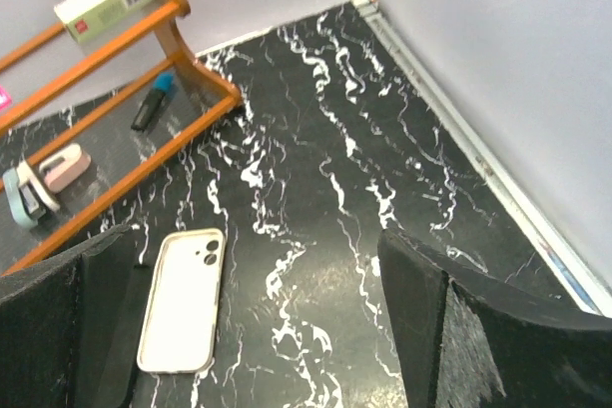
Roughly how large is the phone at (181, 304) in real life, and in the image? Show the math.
Actual size ≈ 15.3 cm
Edges: (172, 372), (191, 231)
Size in the image = √((191 − 172)² + (372 − 231)²) = 142 px
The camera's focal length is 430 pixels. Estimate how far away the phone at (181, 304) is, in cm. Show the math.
Depth = focal length × actual size ÷ size in the image = 430 × 15.3 ÷ 142 = 46.3 cm
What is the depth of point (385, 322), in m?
0.392
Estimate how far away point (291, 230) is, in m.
0.476
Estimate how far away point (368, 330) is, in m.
0.391
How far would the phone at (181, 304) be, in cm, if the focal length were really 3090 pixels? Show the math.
Depth = focal length × actual size ÷ size in the image = 3090 × 15.3 ÷ 142 = 332.9 cm
